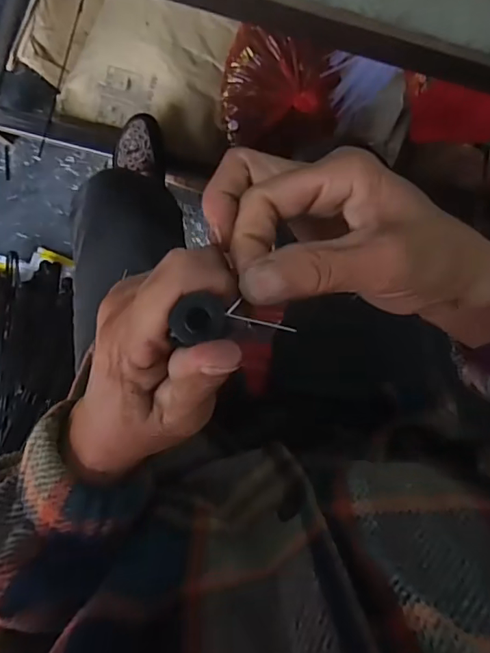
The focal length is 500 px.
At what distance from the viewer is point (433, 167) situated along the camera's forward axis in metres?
0.996

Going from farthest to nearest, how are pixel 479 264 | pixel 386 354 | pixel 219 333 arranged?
1. pixel 386 354
2. pixel 479 264
3. pixel 219 333

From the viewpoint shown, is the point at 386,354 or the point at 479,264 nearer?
the point at 479,264

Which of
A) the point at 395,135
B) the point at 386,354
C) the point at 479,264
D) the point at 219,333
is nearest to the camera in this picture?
the point at 219,333

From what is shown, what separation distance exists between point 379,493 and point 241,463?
3.53 inches

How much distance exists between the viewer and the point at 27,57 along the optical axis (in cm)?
100.6

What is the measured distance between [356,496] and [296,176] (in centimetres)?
17.1

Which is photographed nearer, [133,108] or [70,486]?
[70,486]

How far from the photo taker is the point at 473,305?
214 millimetres

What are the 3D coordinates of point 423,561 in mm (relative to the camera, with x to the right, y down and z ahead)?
(79, 101, 233)

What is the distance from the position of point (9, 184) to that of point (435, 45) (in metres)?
0.970

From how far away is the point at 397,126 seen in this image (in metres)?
1.041

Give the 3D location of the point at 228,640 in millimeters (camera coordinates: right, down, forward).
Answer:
(-6, 120, 213)

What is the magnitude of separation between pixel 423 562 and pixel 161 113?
0.904 meters

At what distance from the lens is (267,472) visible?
307mm

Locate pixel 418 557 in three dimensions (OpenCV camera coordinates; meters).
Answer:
(0.077, 0.100, 0.234)

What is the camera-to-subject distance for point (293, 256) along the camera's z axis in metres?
0.180

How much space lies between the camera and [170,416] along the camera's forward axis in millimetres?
202

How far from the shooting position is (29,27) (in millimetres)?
994

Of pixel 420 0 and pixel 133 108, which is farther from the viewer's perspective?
pixel 133 108

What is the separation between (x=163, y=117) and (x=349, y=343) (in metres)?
0.682

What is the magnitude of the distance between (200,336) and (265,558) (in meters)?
0.130

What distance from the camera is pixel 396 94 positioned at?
961mm
